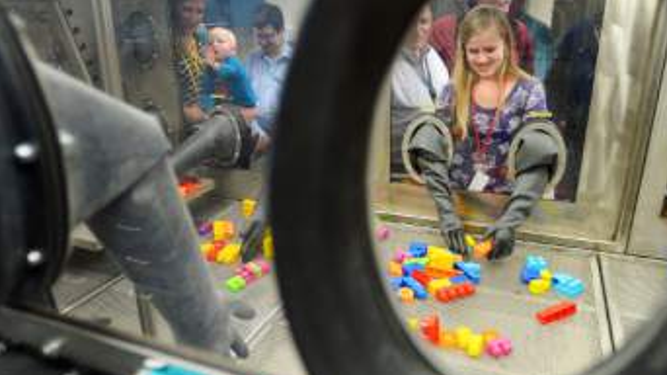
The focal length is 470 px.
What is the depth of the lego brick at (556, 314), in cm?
137.1
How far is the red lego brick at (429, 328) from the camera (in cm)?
128.4
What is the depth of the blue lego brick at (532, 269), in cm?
159.0
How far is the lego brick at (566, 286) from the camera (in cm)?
151.9
